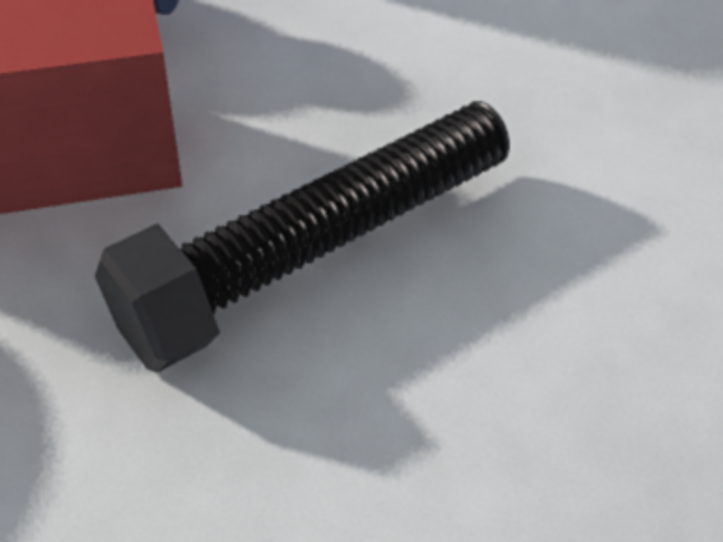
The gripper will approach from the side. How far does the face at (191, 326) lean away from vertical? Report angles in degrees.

about 30 deg

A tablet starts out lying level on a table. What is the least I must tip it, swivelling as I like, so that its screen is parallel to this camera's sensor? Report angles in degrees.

about 41 deg

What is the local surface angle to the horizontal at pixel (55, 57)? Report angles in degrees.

about 2 deg

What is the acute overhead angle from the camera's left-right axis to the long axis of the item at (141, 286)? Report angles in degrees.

about 36 deg

